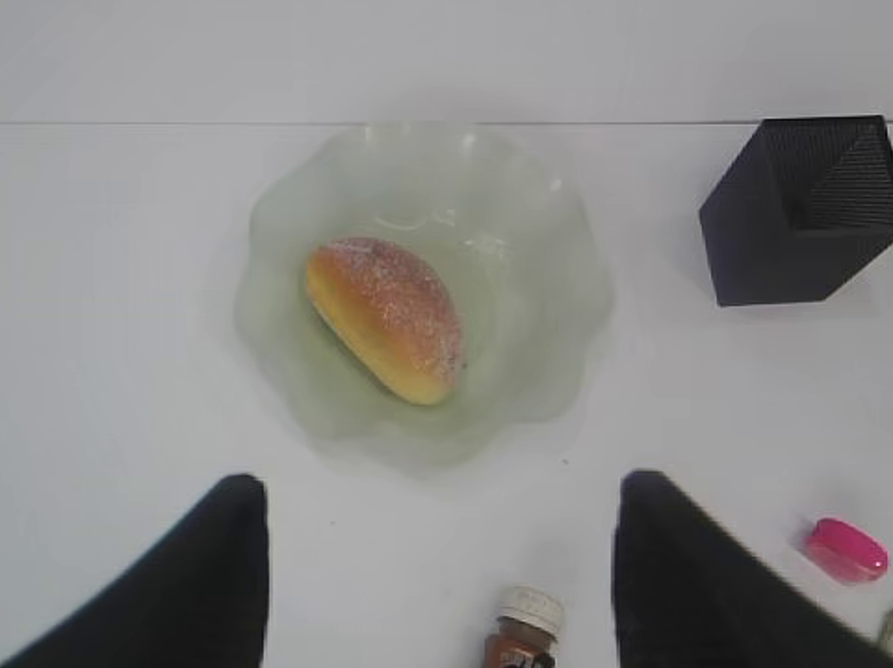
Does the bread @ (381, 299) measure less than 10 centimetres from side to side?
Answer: yes
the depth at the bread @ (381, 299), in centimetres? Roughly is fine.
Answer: From the lens, the bread @ (381, 299) is about 51 centimetres away.
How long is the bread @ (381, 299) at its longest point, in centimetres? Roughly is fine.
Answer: From one end to the other, the bread @ (381, 299) is roughly 11 centimetres.
